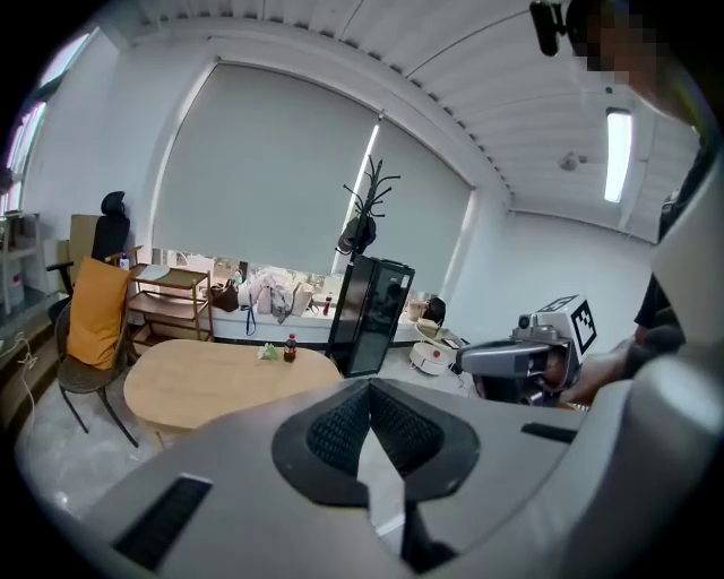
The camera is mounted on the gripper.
[request] In terms of distance to the camera, which is greater: the point at x=439, y=245 or the point at x=438, y=371?
[reply] point at x=439, y=245
[request] In terms of distance to the camera, which is greater: the point at x=434, y=175 or the bottle at x=291, y=348?
[reply] point at x=434, y=175
[request] In terms of distance to the camera, which is greater: the point at x=283, y=296 or the point at x=432, y=335?
[reply] point at x=432, y=335
[request] I'm wondering how far the bottle at x=291, y=348 is from the point at x=283, y=296. Measure in feet.
[reply] 2.3
[request] Say whether the point at x=344, y=251 is located less than 2 feet from the camera that shot this. Return a boolean.
[reply] false
[request] How far back from the lens is the point at x=356, y=277 (feet)?
[reply] 4.3
[request] Q: distance between the point at x=356, y=277 and the point at x=434, y=175 (feet)?
[reply] 5.5
